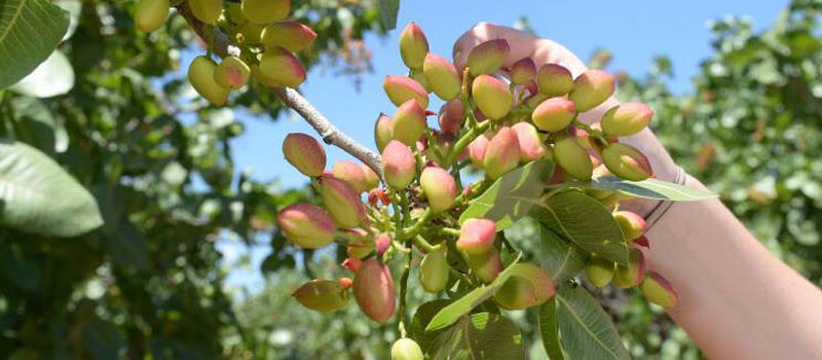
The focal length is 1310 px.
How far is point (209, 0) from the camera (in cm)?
53.9
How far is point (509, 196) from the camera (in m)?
0.511
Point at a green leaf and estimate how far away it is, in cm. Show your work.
Location: (650, 189)
Edge pixels: (590, 182), (715, 196)
Size in pixels = sqrt((715 - 590)^2 + (196 - 182)^2) = 126 px
Physical size: about 5.1 cm
Depth = focal length * physical size / size in pixels = 1310 * 5.1 / 126 = 53.0 cm
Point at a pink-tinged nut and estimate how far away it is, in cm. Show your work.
Location: (375, 290)
Edge pixels: (368, 259), (381, 321)
Size in pixels = sqrt((381 - 368)^2 + (321 - 259)^2) = 63 px
Physical size: about 2.3 cm
Depth = focal length * physical size / size in pixels = 1310 * 2.3 / 63 = 47.8 cm
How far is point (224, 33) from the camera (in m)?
0.591
